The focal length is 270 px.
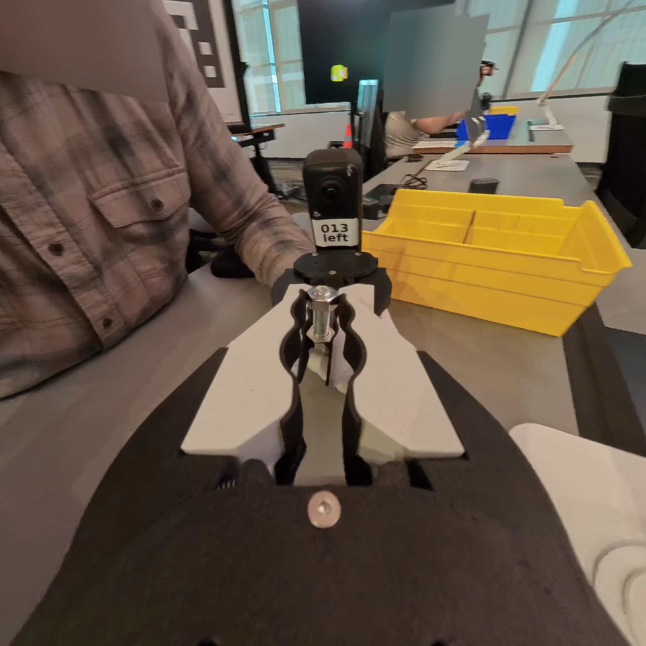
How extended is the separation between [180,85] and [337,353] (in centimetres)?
40.0

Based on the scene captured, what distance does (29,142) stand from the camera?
0.24 meters

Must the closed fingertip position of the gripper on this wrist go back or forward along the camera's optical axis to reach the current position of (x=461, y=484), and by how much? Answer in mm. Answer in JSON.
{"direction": "back", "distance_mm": 95}

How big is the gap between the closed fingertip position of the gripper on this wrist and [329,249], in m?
0.12

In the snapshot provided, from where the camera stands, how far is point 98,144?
281mm

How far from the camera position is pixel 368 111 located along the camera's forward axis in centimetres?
157.5

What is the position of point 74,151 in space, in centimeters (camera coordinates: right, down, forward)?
(-24.5, -16.9, 26.7)

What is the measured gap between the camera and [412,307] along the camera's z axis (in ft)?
1.28

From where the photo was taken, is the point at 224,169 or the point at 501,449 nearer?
the point at 501,449

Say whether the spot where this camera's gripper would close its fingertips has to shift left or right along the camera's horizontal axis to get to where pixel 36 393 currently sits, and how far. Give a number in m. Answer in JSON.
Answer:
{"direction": "left", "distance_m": 0.325}

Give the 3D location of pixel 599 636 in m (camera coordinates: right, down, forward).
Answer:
(0.040, 0.046, 0.040)

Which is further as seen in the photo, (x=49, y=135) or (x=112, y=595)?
(x=49, y=135)

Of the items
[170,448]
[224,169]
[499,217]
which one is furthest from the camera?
[499,217]

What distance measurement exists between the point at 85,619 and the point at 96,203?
37.0 centimetres

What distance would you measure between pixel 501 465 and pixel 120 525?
0.08 metres

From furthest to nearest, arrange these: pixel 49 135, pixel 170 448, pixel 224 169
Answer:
pixel 224 169
pixel 49 135
pixel 170 448

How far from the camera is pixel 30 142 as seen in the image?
0.783 ft

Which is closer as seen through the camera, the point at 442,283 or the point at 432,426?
the point at 432,426

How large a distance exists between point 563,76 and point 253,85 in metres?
4.61

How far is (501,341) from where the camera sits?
0.33 meters

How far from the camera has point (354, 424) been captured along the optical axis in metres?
0.07

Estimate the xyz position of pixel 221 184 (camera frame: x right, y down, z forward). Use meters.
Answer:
(-0.152, -0.208, 0.408)

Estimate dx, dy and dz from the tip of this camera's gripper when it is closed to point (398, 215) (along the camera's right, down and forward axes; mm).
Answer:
(144, -190, 364)

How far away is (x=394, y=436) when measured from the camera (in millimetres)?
66

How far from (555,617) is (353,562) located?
0.03 metres

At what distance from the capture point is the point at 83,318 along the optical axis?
316 mm

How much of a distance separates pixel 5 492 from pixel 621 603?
0.44 metres
